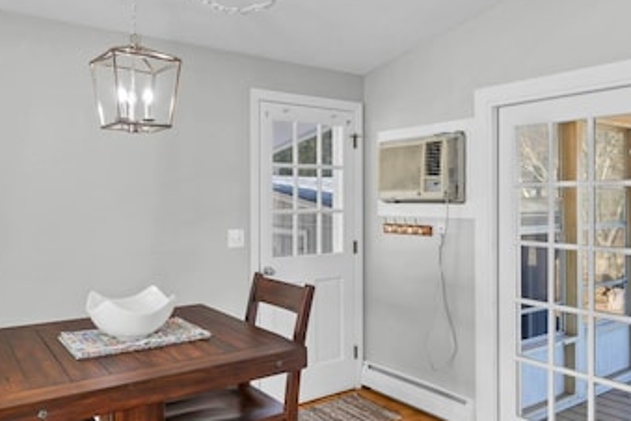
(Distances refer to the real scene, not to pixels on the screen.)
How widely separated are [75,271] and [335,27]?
1883 mm

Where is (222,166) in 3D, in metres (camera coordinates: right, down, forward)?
(-0.54, -0.26, 3.28)

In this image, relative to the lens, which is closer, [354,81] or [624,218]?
[624,218]

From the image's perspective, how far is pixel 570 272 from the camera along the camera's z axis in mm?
2814

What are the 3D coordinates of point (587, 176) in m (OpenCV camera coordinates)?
(1.32, -0.17, 2.71)

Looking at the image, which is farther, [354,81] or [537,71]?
[354,81]

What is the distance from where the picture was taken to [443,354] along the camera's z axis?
11.2ft

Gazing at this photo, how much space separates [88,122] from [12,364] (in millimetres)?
1389

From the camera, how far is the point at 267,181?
3.45m

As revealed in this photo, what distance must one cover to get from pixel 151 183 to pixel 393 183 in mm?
1470

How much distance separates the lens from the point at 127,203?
2958mm

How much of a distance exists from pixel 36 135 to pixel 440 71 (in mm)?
2216

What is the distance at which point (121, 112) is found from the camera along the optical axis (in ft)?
5.81

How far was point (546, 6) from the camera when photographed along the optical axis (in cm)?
278

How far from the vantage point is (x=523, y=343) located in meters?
3.04

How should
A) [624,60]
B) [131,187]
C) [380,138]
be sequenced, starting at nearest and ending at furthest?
[624,60] → [131,187] → [380,138]

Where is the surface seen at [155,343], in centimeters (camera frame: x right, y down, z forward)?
(-55, 46, 199)

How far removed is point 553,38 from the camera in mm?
2757

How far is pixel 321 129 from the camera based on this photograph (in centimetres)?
372

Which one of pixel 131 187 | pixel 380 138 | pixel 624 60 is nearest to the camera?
pixel 624 60

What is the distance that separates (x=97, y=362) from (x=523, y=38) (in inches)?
97.7

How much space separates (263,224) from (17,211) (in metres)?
1.32

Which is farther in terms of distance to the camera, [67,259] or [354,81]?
[354,81]
